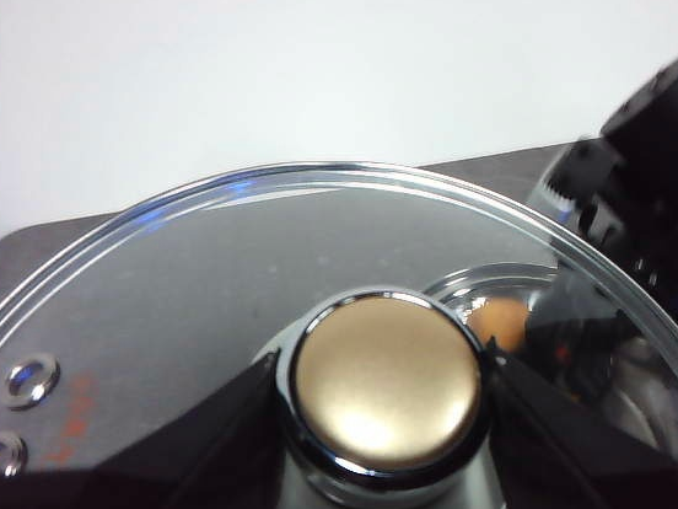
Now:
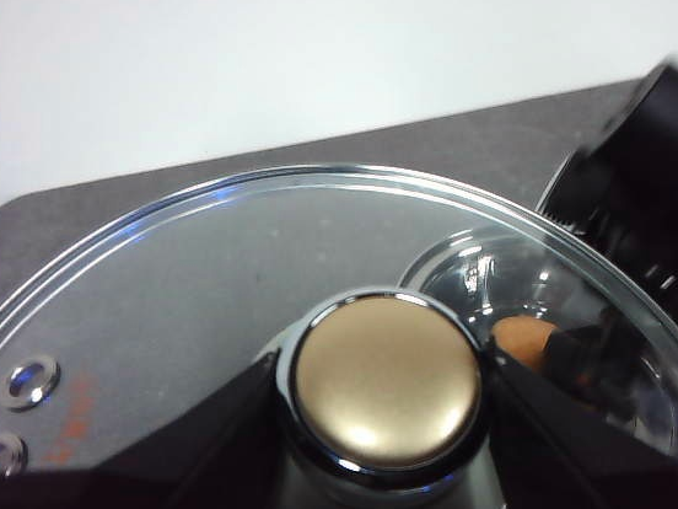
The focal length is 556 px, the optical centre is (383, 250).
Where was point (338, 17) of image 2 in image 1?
[340, 69]
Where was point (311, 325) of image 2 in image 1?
moved
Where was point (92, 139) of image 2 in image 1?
[96, 175]
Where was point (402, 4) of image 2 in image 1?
[401, 58]
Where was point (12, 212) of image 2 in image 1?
[12, 243]
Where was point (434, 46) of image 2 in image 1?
[430, 98]
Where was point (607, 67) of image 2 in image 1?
[593, 122]
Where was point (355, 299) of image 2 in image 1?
moved
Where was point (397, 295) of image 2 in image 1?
moved
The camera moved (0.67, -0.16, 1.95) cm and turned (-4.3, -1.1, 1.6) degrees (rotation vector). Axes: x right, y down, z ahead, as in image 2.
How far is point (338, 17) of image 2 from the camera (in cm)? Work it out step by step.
Match in image 1: (340, 69)
Lens distortion: small
Without the rotation = (340, 69) rotated by (4.3, 1.1, -1.6) degrees = (344, 23)
Parallax in x = 344 − 338 = 6 px, too small to triangulate
Depth ≈ 73.9 cm
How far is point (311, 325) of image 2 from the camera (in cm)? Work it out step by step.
Match in image 1: it moved, so can't triangulate
Depth ≈ 11.7 cm
